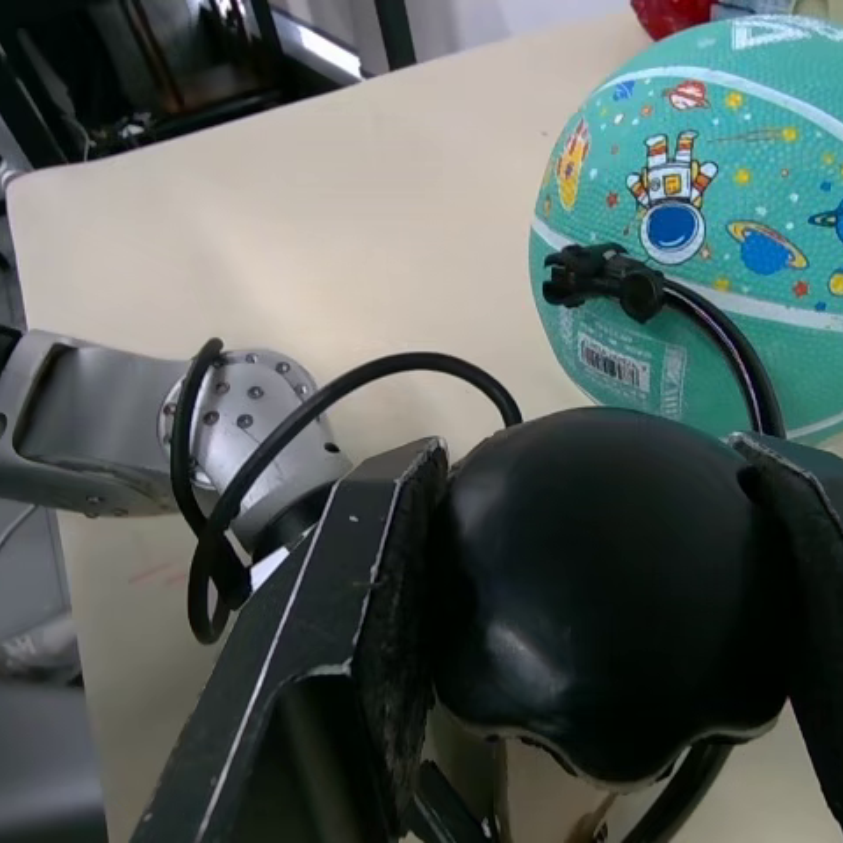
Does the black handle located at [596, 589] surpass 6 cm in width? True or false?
false
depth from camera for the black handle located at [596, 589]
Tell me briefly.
It's roughly 7.1 cm from the lens.
